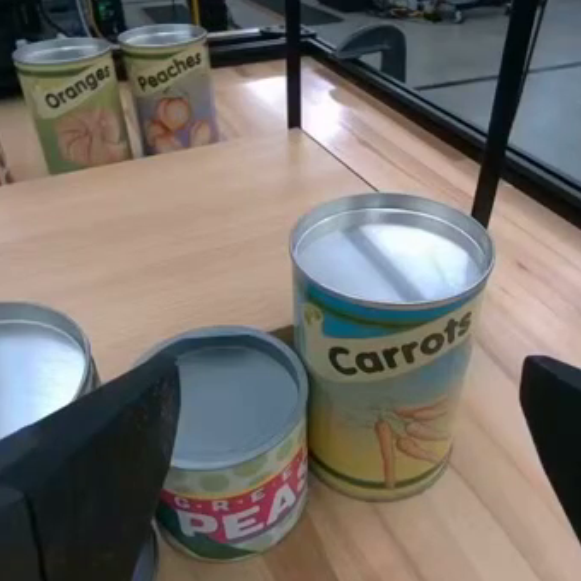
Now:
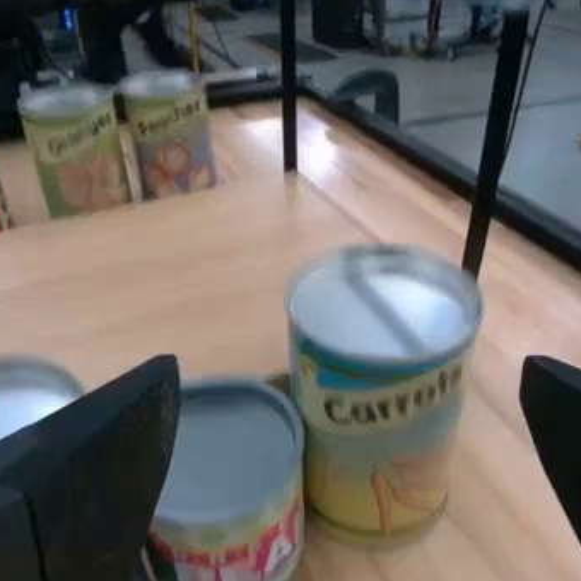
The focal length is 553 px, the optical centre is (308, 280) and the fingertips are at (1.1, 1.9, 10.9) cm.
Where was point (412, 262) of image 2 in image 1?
[421, 207]
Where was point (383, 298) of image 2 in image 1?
[391, 245]
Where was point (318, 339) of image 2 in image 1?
[324, 285]
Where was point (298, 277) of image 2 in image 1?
[303, 226]
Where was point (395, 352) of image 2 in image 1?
[403, 298]
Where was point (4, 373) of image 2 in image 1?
[3, 319]
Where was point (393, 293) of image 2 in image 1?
[401, 240]
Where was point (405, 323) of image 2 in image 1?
[414, 270]
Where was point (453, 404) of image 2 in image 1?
[461, 353]
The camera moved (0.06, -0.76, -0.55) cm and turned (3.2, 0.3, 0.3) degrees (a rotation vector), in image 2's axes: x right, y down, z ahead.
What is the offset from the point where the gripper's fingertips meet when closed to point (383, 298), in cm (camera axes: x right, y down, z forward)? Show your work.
Same point in image 1: (391, 245)
Lens distortion: small
With the camera's turn undone = (391, 245) rotated by (-3.2, -0.3, -0.3) degrees = (388, 276)
Parallax in y = 276 − 298 = -22 px
Pixels from centre = 276 − 280 = -4 px
Depth = (focal length × move down − pixels from centre × move ahead) / parallax = (553 × (-0.76) − (-4) × (-0.55)) / (-22) = (-420.28 − 2.2) / (-22) = -422.48 / (-22) = 19.2 cm
Right of the camera = (x − centre x) × depth / focal length = (383 − 308) × 19.2 / 553 = 2.6 cm
Down from the camera = (y − centre y) × depth / focal length = (298 − 280) × 19.2 / 553 = 0.6 cm
Offset = (right, down, depth) − fingertips = (2.6, 0.6, 19.2) − (1.1, 1.9, 10.9) = (1.5, -1.3, 8.3) cm
Is that point where the fingertips would close? no
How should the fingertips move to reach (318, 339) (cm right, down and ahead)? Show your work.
Same point in image 1: (324, 285)
Lens distortion: small
With the camera's turn undone = (324, 285) rotated by (-3.2, -0.3, -0.3) degrees = (321, 316)
Parallax in y = 316 − 339 = -23 px
Pixels from centre = 316 − 280 = 36 px
Depth = (focal length × move down − pixels from centre × move ahead) / parallax = (553 × (-0.76) − 36 × (-0.55)) / (-23) = (-420.28 − (-19.8)) / (-23) = -400.48 / (-23) = 17.4 cm
Right of the camera = (x − centre x) × depth / focal length = (318 − 308) × 17.4 / 553 = 0.3 cm
Down from the camera = (y − centre y) × depth / focal length = (339 − 280) × 17.4 / 553 = 1.9 cm
Offset = (right, down, depth) − fingertips = (0.3, 1.9, 17.4) − (1.1, 1.9, 10.9) = (-0.8, 0.0, 6.5) cm
Is that point where the fingertips would close? no
